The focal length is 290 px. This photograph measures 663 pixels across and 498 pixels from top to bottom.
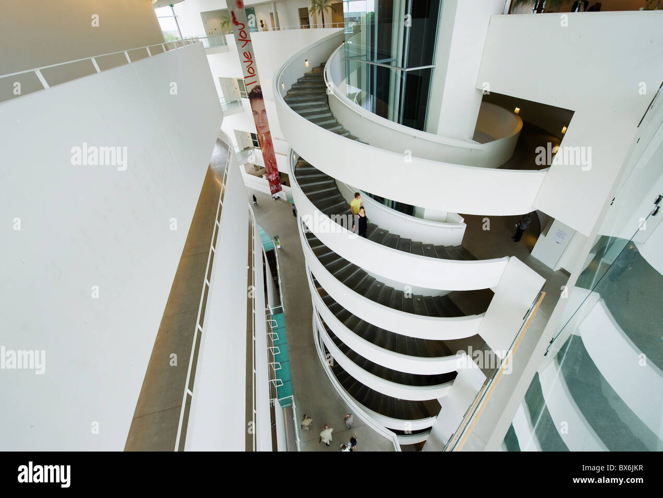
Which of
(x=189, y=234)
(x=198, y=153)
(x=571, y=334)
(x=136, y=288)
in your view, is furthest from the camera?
(x=189, y=234)

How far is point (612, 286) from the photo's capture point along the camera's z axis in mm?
3020

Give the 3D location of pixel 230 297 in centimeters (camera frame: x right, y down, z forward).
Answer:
(-272, 131, 791)

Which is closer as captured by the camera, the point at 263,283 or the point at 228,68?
the point at 263,283

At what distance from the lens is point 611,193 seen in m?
4.33

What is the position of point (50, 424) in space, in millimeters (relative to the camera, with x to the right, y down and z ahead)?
(-2282, 1425, 2381)

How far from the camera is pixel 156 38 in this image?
9.34m

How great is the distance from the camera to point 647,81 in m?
3.77

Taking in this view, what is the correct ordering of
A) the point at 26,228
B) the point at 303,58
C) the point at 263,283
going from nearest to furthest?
the point at 26,228 < the point at 303,58 < the point at 263,283

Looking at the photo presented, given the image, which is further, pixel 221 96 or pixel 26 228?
pixel 221 96

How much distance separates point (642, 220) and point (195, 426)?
6328mm

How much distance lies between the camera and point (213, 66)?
20604mm

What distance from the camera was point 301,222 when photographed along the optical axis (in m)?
9.43

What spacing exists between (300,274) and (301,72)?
1060 centimetres

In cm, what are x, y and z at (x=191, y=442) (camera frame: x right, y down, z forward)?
(-206, 282, 430)

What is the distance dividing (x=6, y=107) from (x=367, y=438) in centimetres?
1335

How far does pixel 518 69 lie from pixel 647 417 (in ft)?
18.5

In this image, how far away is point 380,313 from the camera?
7705 millimetres

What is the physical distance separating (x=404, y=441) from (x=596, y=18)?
13814 millimetres

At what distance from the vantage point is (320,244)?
10.4m

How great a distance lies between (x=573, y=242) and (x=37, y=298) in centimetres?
935

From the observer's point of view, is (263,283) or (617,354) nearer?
(617,354)

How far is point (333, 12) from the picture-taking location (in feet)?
59.5
